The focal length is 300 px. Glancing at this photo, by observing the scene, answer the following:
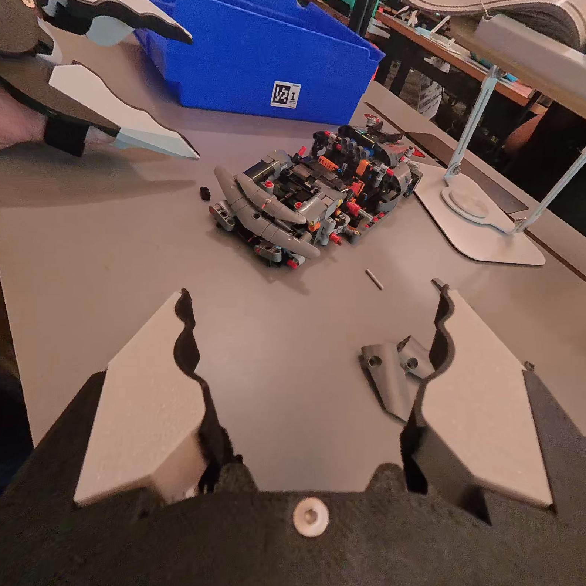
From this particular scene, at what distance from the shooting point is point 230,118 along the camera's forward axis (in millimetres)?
403

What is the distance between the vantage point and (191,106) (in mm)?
388

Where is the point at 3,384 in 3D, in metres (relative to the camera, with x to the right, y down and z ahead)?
(-0.302, 0.099, 0.334)

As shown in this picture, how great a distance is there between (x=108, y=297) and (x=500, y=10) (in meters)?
0.468

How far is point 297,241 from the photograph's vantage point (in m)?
0.228

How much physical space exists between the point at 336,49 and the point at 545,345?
1.405ft

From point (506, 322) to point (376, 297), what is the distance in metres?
0.146

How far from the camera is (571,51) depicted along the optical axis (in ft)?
0.876

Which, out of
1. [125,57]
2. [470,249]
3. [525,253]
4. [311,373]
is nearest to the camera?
[311,373]

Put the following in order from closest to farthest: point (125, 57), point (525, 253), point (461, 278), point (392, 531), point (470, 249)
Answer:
point (392, 531) < point (461, 278) < point (470, 249) < point (525, 253) < point (125, 57)

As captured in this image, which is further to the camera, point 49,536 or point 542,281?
point 542,281

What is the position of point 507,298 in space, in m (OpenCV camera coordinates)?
(0.238, 0.007, 0.309)

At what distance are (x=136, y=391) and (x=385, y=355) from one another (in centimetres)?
16.0

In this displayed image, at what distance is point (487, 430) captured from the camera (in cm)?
6.2

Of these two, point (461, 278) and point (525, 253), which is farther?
point (525, 253)

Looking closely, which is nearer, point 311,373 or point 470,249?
point 311,373

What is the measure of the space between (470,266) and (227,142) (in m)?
0.314

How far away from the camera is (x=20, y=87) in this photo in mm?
198

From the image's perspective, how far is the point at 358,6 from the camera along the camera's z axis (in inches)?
35.69

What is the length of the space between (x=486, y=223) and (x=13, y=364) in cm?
96.2

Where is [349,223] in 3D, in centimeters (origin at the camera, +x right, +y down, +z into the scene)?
(6.0, -6.7, 29.8)

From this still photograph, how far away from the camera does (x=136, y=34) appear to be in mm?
427

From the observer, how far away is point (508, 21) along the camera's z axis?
0.306m
